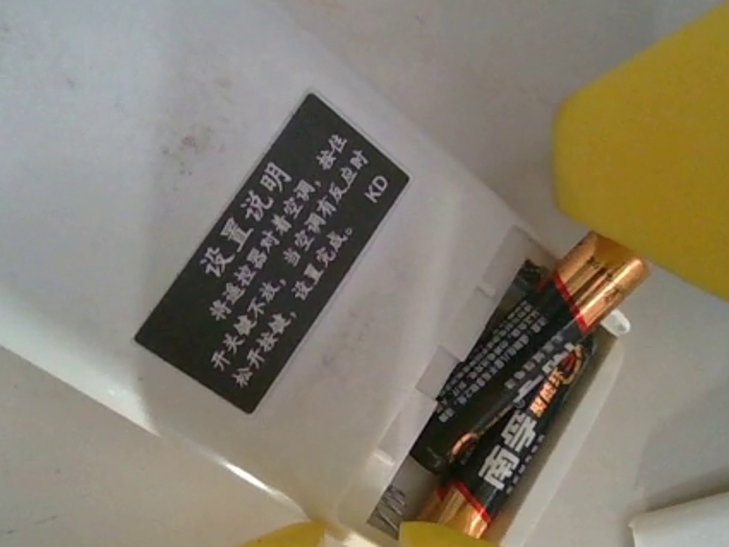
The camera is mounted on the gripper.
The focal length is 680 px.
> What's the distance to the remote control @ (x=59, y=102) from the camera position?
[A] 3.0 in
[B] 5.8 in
A
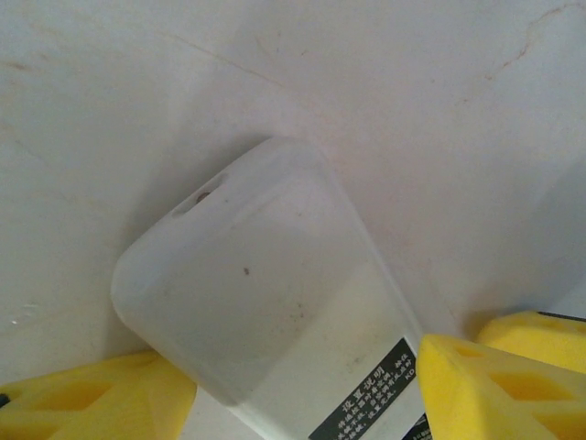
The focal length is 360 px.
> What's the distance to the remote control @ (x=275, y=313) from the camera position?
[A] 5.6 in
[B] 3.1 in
B
